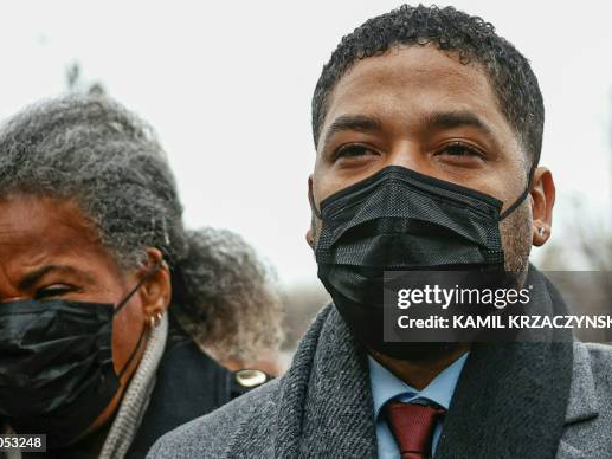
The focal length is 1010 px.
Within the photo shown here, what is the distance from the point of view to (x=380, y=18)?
114 inches

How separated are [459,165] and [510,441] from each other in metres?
0.71

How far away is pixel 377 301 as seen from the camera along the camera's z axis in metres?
2.52

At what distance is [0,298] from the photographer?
3.75m

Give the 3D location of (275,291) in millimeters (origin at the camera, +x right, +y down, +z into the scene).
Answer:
(-147, 297, 4811)

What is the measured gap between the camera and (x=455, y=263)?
2509 mm

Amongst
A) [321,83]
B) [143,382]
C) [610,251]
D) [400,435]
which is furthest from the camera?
[610,251]

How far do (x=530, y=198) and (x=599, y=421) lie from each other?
2.19 feet

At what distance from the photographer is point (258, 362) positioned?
4.78m

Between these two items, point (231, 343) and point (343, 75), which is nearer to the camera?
point (343, 75)

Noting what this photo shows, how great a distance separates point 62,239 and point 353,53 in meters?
1.53

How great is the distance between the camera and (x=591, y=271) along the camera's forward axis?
2830 millimetres

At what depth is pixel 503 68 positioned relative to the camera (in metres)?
2.79

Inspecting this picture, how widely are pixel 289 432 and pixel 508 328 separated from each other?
64cm

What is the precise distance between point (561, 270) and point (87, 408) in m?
1.81

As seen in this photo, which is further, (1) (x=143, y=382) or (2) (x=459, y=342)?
(1) (x=143, y=382)

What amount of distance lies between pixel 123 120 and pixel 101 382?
3.85 ft

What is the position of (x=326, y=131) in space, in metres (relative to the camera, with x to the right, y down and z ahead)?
(0.06, -0.27, 2.77)

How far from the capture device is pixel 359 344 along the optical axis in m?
2.76

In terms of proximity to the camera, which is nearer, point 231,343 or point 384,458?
point 384,458

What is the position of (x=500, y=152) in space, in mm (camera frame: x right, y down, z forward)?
(515, -206, 2668)

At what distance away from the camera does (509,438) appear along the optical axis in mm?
2435

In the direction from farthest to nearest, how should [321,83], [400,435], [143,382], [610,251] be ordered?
[610,251] > [143,382] > [321,83] > [400,435]
